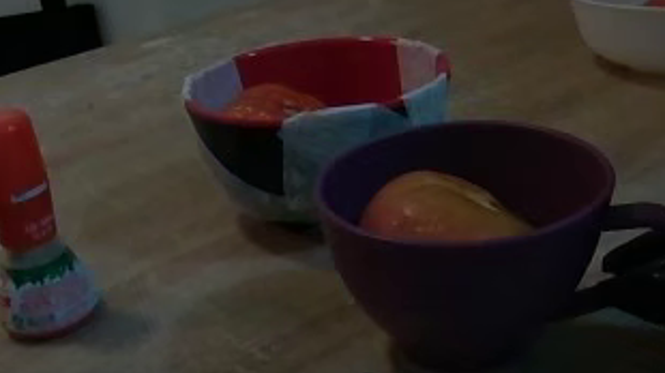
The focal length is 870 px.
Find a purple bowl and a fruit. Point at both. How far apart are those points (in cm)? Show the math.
Purple bowl: at (460, 305), depth ≈ 27.7 cm
Fruit: at (421, 206), depth ≈ 30.0 cm
Offset across the image ≈ 3.5 cm
Depth offset = 30.0 - 27.7 = 2.3 cm
Straight-line distance = sqrt(offset across the image^2 + depth offset^2) = sqrt(3.5^2 + 2.3^2) = 4.2 cm
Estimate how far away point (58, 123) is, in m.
0.62
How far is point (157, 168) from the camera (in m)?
0.52
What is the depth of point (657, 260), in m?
0.28
